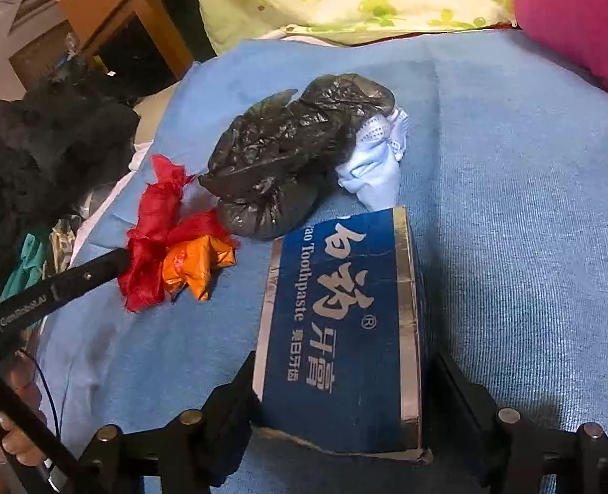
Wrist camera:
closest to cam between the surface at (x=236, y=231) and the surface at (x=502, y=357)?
surface at (x=502, y=357)

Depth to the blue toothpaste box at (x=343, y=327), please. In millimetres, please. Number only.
93

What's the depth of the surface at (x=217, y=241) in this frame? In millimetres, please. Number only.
203

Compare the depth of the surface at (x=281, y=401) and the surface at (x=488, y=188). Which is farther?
surface at (x=488, y=188)

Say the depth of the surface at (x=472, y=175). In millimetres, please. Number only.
160

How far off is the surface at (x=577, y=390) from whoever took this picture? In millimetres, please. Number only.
73

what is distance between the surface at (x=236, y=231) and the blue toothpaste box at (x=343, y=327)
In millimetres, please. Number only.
107

